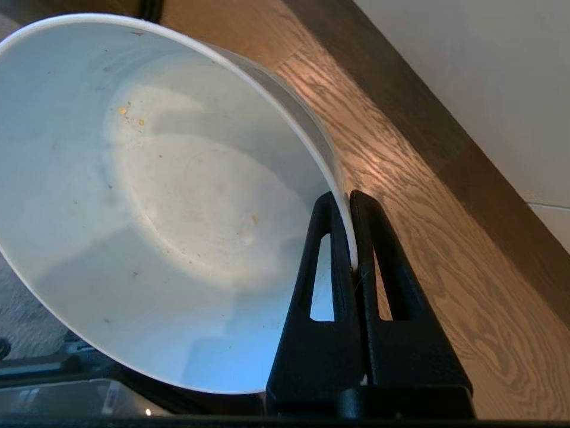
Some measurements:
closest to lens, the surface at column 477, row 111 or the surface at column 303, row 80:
the surface at column 477, row 111
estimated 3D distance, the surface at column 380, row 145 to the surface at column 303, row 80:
7 inches
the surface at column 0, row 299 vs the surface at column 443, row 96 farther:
the surface at column 0, row 299
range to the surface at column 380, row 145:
25 inches
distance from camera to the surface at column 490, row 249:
26 inches
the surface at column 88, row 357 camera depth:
22 inches
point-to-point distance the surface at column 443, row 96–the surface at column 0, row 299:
31 inches
